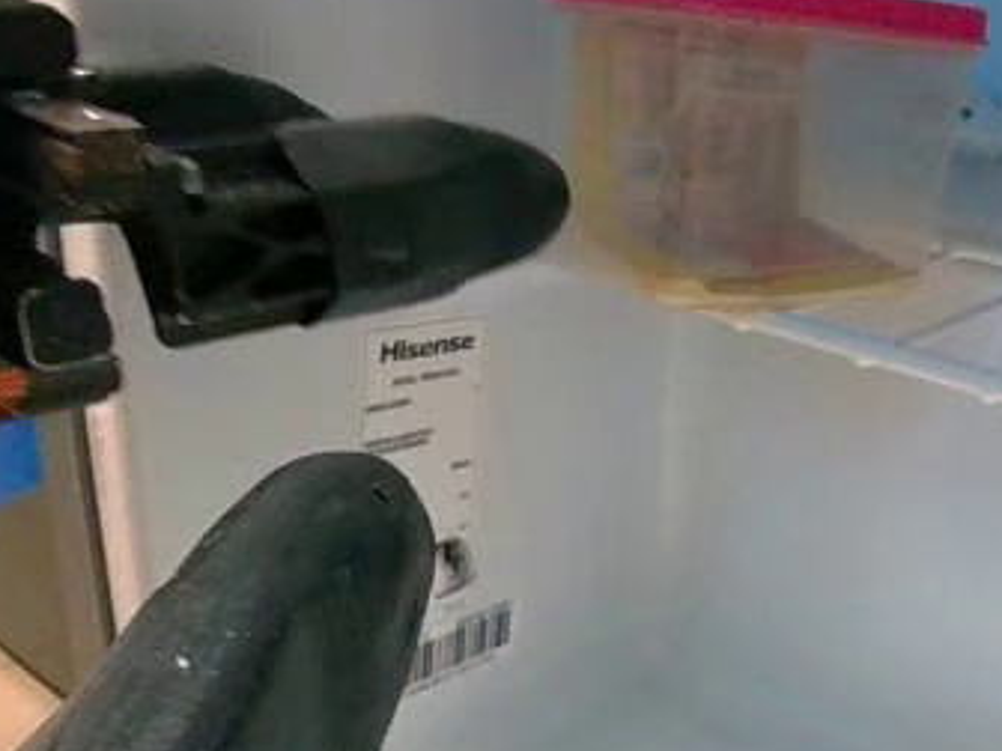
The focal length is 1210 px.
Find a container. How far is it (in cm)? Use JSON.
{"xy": [758, 114], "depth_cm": 24.9}
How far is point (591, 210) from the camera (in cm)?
27.6
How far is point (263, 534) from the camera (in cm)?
8.1
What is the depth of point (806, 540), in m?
0.386
